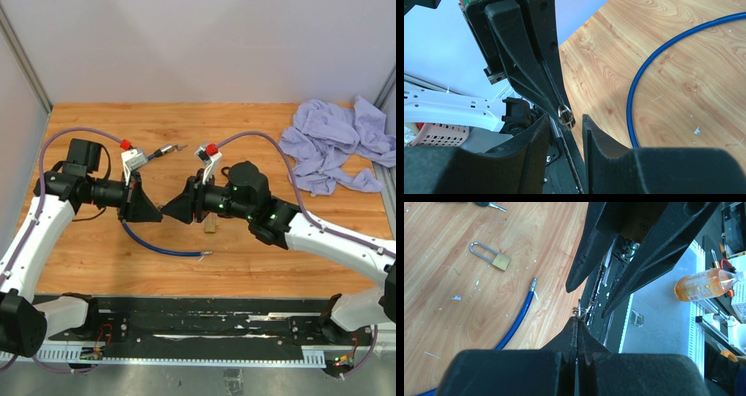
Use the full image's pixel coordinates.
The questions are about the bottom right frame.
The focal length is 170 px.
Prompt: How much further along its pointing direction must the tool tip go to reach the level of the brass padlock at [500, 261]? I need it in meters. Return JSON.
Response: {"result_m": 0.187}

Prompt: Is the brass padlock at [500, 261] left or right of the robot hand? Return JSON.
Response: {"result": "left"}

